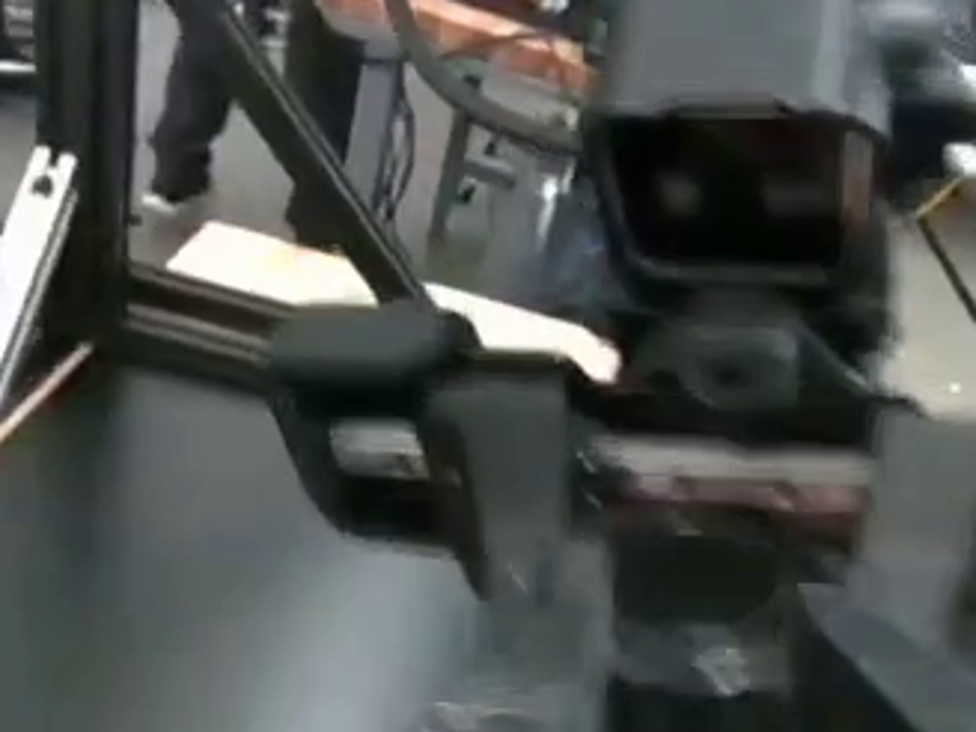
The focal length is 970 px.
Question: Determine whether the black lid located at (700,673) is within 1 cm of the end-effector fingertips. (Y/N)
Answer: N.

